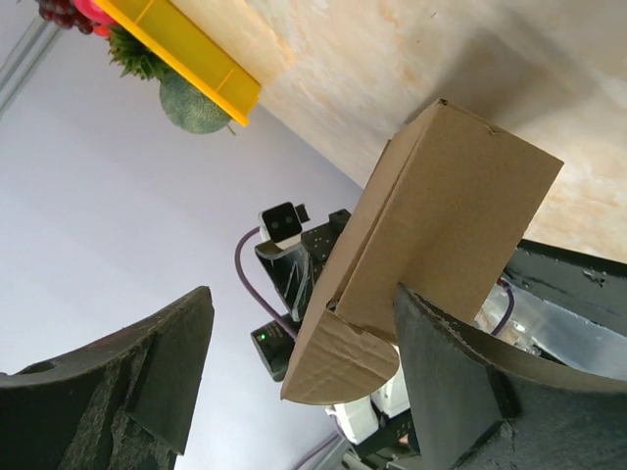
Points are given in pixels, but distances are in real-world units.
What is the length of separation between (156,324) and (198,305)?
2.4 centimetres

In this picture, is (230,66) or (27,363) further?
(27,363)

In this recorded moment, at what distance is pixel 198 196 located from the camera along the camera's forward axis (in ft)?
2.628

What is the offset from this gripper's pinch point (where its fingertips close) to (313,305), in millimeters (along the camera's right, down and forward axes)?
(4, 16, 59)

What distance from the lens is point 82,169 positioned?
0.768 meters

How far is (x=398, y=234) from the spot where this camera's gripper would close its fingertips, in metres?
0.042

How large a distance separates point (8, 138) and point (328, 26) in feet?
2.602

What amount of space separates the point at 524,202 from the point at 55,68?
880mm

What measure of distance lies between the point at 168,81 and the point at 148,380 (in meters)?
0.566

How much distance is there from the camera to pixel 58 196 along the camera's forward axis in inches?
30.40

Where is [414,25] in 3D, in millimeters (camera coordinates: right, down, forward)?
(46, -97, 174)

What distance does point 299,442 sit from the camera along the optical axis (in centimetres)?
93.6

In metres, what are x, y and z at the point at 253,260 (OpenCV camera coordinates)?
(-0.131, 0.049, 0.840)

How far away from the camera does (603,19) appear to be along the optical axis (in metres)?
0.109

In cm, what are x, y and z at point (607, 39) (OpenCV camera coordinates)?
(8.8, -5.9, 11.3)

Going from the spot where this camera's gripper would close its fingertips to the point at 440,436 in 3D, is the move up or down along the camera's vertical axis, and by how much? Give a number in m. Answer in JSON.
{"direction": "down", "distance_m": 0.030}

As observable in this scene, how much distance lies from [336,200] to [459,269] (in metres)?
0.689

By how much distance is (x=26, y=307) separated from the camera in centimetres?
80.4

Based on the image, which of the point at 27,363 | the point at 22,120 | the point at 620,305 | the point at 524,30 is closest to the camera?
the point at 524,30

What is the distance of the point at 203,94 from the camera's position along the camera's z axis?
549 millimetres

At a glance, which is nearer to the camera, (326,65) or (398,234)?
(398,234)

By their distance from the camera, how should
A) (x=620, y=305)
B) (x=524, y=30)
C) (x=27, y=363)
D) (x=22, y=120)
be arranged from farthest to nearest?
1. (x=27, y=363)
2. (x=22, y=120)
3. (x=620, y=305)
4. (x=524, y=30)

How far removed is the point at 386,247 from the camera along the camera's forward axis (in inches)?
5.86

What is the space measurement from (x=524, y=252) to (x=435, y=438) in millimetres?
314

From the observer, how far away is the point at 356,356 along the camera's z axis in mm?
161

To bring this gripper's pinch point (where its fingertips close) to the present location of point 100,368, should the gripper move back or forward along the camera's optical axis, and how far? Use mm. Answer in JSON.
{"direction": "back", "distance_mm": 79}
